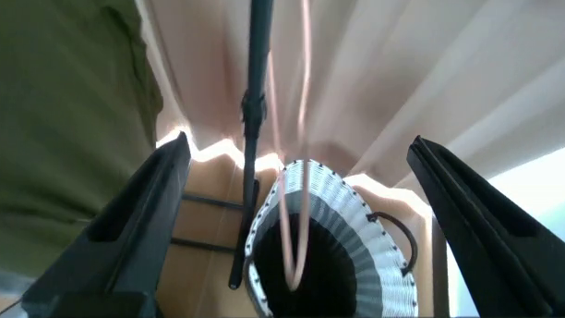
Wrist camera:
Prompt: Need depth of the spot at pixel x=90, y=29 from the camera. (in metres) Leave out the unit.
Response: 0.41

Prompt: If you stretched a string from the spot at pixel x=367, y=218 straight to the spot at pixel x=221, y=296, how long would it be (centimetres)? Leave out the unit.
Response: 57

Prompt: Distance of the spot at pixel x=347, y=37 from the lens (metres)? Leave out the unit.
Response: 0.66

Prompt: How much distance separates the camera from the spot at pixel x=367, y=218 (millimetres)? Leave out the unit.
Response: 694

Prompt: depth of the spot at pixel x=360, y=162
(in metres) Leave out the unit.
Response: 1.12

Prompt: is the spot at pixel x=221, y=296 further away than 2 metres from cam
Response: no

